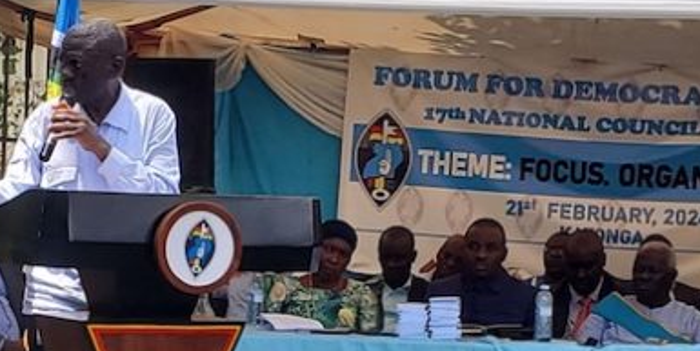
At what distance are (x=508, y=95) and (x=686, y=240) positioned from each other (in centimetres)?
124

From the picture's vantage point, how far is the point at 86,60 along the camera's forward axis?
5163 mm

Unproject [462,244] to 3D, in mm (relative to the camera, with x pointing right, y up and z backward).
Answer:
(529, -325, -8803)

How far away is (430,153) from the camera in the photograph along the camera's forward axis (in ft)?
33.6

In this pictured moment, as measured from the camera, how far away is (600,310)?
795 centimetres

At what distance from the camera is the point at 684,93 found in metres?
10.2

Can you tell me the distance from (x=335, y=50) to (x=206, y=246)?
5.99 m

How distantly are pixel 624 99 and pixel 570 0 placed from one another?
12.1 ft

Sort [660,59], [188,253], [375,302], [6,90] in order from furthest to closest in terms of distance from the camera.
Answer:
1. [6,90]
2. [660,59]
3. [375,302]
4. [188,253]

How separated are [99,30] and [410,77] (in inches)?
204

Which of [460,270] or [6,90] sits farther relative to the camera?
[6,90]

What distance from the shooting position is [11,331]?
751cm

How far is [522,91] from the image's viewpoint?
401 inches

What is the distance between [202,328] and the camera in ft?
14.9

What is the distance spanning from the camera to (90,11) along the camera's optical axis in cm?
917

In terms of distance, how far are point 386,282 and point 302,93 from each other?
6.61ft

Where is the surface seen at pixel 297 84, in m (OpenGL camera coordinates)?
(-0.29, 0.50, -10.38)

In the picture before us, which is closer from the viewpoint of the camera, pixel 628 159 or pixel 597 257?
pixel 597 257

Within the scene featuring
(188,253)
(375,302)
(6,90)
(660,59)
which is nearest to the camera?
(188,253)

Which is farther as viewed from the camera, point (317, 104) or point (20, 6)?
point (317, 104)

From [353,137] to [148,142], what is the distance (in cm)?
501

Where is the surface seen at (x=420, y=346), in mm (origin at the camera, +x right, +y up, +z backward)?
(257, -620, -6791)

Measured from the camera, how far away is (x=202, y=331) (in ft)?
14.9
